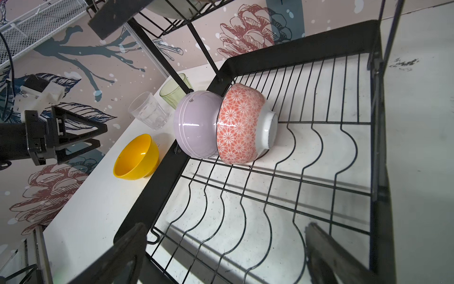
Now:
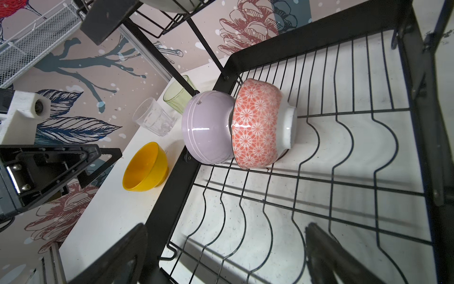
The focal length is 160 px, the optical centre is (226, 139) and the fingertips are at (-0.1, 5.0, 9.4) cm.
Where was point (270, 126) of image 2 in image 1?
[250, 127]
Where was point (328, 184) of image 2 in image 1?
[297, 182]
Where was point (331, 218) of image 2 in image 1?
[296, 211]
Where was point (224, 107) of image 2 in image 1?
[214, 107]
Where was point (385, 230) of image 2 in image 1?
[336, 222]
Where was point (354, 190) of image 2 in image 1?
[317, 189]
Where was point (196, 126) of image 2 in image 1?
[187, 122]
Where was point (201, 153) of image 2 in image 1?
[190, 147]
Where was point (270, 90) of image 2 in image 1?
[254, 95]
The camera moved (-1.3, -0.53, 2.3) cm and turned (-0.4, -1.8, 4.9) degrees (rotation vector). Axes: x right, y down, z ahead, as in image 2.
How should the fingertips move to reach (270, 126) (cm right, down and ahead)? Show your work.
In image 1: (250, 127)
Lens distortion: small
Corrected for the turn = (250, 127) rotated by (0.4, 1.8, -4.9) degrees = (254, 124)
Shift in x = 254 - 270 = -16 px
Pixels from centre = 254 - 226 = 28 px
Depth = (focal length * move right - pixels from centre * move ahead) / shift = (160 * (-1.3) - 28 * 2.3) / (-16) = (-208 - 64.4) / (-16) = -272.4 / (-16) = 17.0 cm
Right of the camera = (x - centre x) * depth / focal length = (270 - 226) * 17.0 / 160 = 4.7 cm
Down from the camera = (y - centre y) * depth / focal length = (126 - 139) * 17.0 / 160 = -1.4 cm
From the fingertips = (right, down, depth) - fingertips = (4.7, -1.4, 17.0) - (-0.1, 5.0, 9.4) = (4.8, -6.4, 7.6) cm
Would closing now pinch that exact spot? no
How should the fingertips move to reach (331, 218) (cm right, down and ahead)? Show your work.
In image 1: (296, 211)
Lens distortion: small, but non-square pixels can throw off triangulation
Depth ~ 16.7 cm
Right of the camera ~ 11.1 cm
Down from the camera ~ 7.7 cm
From the fingertips = (right, down, depth) - fingertips = (11.1, 7.7, 16.7) - (-0.1, 5.0, 9.4) = (11.2, 2.7, 7.3) cm
Would closing now pinch that exact spot? no
